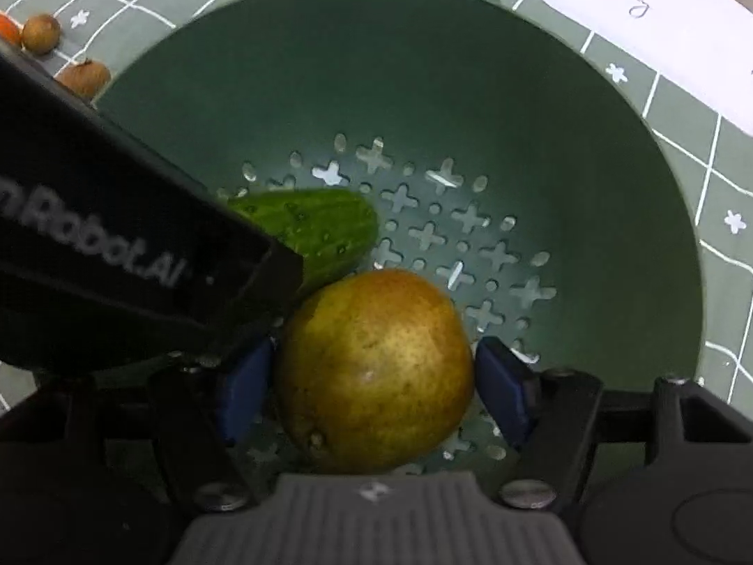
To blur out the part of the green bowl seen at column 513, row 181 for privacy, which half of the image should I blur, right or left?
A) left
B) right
B)

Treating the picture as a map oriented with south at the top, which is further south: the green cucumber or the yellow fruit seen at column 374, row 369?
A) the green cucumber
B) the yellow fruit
A)

